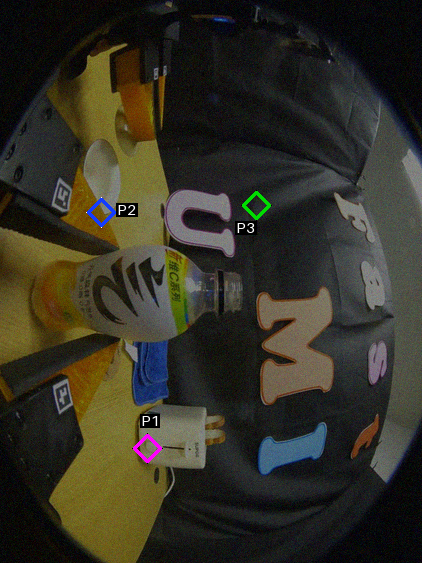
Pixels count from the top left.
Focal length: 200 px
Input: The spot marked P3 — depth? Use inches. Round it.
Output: 34 inches
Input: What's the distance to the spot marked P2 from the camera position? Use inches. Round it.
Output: 4 inches
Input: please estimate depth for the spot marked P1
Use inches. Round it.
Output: 11 inches
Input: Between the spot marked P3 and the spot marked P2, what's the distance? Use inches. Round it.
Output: 34 inches
